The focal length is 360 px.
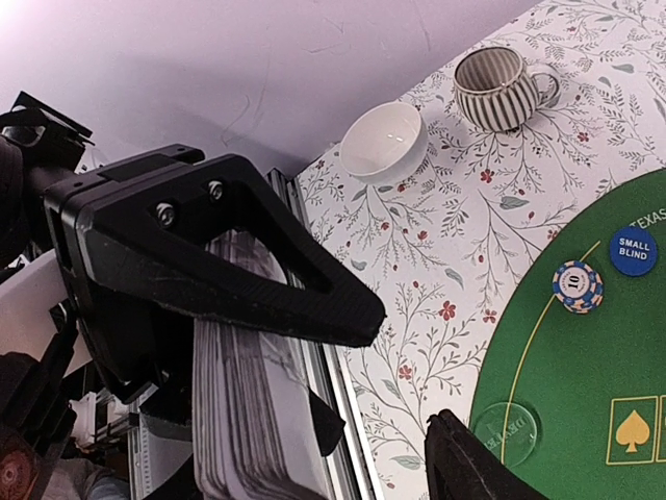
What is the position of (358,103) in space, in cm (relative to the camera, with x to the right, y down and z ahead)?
(4.2, -25.7, 59.9)

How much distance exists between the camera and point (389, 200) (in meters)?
0.457

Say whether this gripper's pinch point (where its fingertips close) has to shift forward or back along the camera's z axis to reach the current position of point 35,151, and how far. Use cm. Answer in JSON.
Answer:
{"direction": "forward", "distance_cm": 5.8}

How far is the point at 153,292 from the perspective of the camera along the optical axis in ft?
0.266

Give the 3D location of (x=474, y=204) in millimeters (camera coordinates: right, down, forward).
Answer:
(156, -48, 377)

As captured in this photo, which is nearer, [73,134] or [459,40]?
[73,134]

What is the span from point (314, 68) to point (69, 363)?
21.85 inches

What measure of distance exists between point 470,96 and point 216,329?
0.372 metres

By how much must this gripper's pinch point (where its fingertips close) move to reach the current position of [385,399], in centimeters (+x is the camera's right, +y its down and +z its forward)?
(5.2, 10.6, 25.3)

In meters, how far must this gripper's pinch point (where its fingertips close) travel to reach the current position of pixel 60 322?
0.103

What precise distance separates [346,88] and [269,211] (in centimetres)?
53.1

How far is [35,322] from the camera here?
3.43 inches

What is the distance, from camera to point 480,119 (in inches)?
14.42

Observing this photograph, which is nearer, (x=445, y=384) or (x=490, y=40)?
(x=445, y=384)

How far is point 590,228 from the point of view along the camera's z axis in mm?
280

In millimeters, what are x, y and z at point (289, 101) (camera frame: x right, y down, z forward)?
(-77, -250, 569)

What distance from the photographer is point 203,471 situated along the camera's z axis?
0.200 ft

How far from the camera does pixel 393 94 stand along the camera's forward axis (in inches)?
23.42

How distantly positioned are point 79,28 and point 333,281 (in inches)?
22.88

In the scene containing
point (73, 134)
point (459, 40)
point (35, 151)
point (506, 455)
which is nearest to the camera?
point (35, 151)

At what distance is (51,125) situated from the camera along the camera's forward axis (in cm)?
15.8

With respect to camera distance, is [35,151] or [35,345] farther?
[35,151]

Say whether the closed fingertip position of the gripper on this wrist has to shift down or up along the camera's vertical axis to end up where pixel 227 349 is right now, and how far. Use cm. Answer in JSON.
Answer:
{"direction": "up", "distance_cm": 2.9}

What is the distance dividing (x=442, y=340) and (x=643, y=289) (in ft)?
0.667

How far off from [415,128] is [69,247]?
405 mm

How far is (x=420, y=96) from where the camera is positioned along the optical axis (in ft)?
1.650

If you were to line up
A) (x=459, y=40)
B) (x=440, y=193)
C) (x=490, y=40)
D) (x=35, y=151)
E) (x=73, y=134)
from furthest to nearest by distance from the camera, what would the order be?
(x=459, y=40) > (x=490, y=40) > (x=440, y=193) > (x=73, y=134) > (x=35, y=151)
